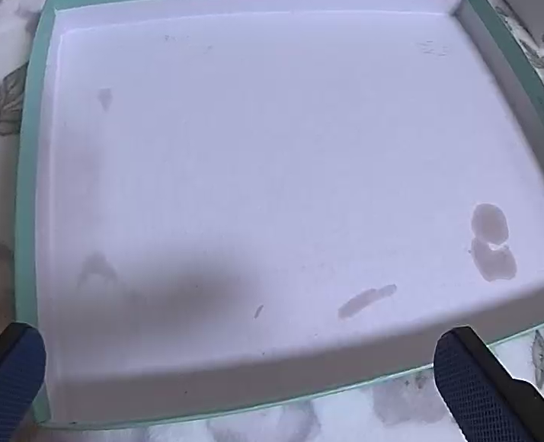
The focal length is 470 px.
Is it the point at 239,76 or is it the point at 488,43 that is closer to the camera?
the point at 239,76

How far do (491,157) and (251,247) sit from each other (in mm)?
152

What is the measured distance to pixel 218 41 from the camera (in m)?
0.259

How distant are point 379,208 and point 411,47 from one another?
0.125 meters

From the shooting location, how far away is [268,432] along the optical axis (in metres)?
0.177

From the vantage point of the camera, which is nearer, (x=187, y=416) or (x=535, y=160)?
(x=187, y=416)

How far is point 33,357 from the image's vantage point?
0.304 ft

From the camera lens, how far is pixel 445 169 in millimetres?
242

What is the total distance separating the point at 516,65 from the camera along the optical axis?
0.266 metres

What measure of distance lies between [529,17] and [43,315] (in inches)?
15.58

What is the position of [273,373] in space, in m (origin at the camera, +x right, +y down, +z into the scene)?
(0.001, 0.063, 0.186)

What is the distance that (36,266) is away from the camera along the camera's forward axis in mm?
184

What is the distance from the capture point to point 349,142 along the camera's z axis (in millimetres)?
240

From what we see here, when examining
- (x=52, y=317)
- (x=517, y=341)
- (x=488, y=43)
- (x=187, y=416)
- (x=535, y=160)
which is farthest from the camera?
(x=488, y=43)

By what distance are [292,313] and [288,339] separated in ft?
0.038

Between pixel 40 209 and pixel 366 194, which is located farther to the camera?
pixel 366 194

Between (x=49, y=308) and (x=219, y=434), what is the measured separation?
0.291 ft

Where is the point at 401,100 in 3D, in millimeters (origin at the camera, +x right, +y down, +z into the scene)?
(76, -68, 259)

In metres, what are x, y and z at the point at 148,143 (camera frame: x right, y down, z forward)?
(-0.061, -0.038, 0.223)

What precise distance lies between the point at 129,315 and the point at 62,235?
4.9 centimetres

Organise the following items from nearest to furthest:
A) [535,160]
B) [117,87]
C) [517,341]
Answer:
[517,341] < [117,87] < [535,160]

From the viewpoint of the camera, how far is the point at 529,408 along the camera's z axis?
7.3cm

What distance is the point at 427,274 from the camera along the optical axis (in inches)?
8.45
